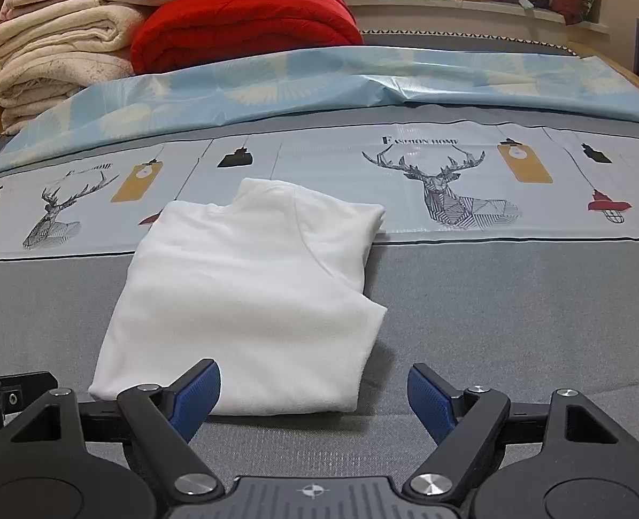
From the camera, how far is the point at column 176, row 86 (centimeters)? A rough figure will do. Roughly 85 centimeters from the viewpoint.
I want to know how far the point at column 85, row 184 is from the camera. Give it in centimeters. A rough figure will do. Looks like 63 centimeters.
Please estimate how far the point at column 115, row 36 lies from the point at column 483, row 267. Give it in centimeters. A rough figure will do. About 103 centimeters.
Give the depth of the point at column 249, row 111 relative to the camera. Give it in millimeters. 743 millimeters or so.
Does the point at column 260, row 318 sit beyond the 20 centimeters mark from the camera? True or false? true
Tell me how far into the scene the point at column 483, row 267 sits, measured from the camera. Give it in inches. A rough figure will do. About 15 inches.
